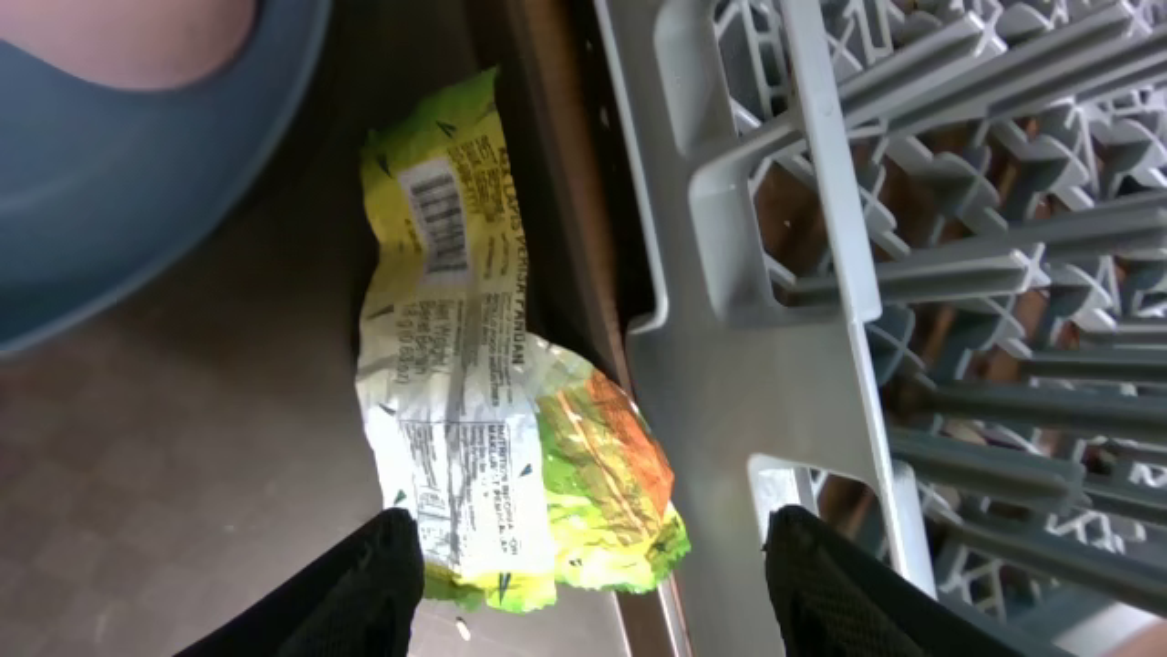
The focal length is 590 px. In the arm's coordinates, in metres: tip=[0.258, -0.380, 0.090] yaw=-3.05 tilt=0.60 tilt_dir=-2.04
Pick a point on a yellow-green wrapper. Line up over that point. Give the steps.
Yellow-green wrapper: pixel (464, 420)
Spot straight below the gripper: (512, 477)
Error right in the picture: about -0.012 m
Error up in the picture: about 0.013 m
Picture right, in the arm's axes = (cos(yaw), sin(yaw)) = (cos(-3.05), sin(-3.05)) = (-0.996, -0.091)
Picture up, in the arm's axes = (-sin(yaw), cos(yaw)) = (0.091, -0.996)
Move = error right * picture right + error up * picture up = -0.012 * (-0.996, -0.091) + 0.013 * (0.091, -0.996) = (0.013, -0.012) m
Target = tip + move = (0.258, -0.380) + (0.013, -0.012) = (0.271, -0.392) m
Length of the move = sqrt(0.013^2 + (-0.012)^2) = 0.018 m
Already lined up (within 0.02 m)? 0.018 < 0.02, so yes
